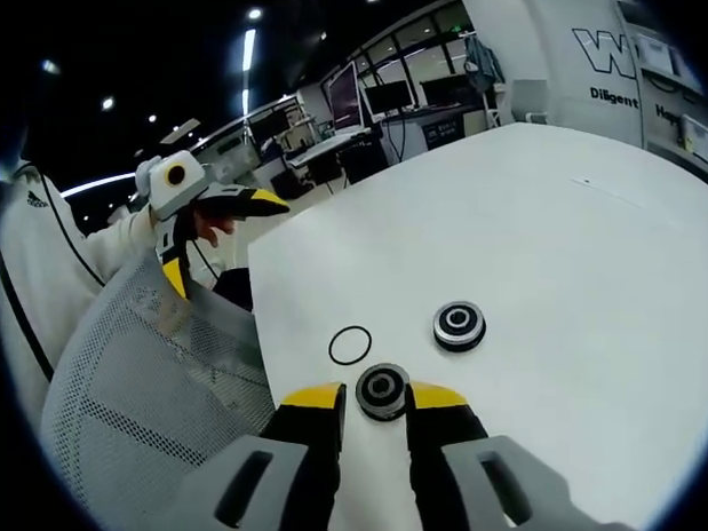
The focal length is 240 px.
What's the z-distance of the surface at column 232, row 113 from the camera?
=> 4.261 m
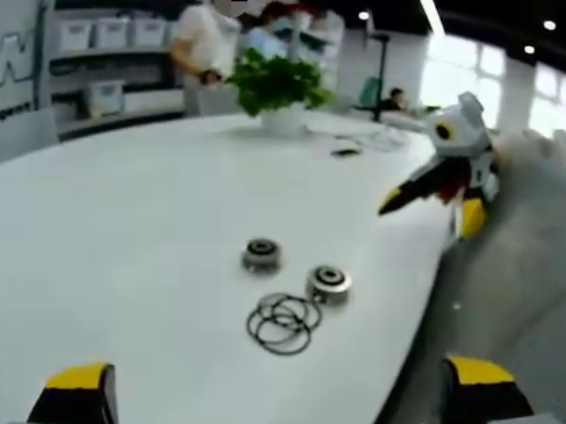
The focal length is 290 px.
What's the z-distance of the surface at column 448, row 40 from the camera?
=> 3.867 m
